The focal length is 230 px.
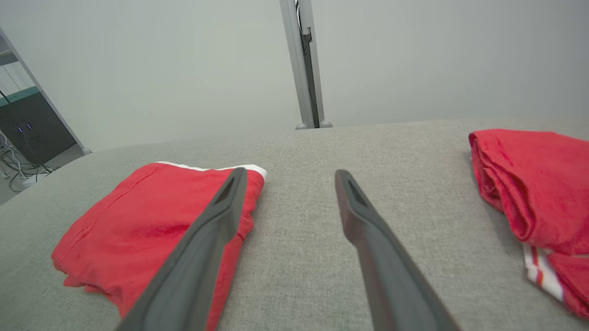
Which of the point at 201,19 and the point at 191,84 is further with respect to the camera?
the point at 191,84

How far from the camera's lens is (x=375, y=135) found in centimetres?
33.9

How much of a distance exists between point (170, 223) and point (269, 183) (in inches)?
4.62

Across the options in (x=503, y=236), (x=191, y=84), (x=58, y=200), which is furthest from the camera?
(x=191, y=84)

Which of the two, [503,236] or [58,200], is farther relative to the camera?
[58,200]

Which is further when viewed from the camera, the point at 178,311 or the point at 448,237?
the point at 448,237

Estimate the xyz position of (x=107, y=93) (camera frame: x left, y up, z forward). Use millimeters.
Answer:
(654, 241, 777)

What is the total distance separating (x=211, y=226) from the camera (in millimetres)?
74

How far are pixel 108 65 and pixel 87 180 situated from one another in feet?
1.740

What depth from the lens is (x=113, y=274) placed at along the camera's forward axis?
5.80 inches

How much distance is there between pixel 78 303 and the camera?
0.609 feet

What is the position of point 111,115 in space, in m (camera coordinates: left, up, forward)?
(0.684, 0.172, 0.832)

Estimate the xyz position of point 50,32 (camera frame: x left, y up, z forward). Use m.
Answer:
(0.784, 0.415, 0.679)

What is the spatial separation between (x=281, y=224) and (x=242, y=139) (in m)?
0.235

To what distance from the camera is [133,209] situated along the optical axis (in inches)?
7.81

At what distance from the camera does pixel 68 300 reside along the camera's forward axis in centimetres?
18.9

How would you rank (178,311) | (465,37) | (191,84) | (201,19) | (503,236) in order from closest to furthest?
(178,311) < (503,236) < (465,37) < (201,19) < (191,84)

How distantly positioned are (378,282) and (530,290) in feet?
0.497

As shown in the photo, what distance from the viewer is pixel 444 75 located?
554mm

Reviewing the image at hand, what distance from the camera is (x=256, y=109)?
71.0cm

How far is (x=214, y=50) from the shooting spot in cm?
63.3

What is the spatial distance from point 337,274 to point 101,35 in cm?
92.2

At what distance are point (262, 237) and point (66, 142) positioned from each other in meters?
1.972
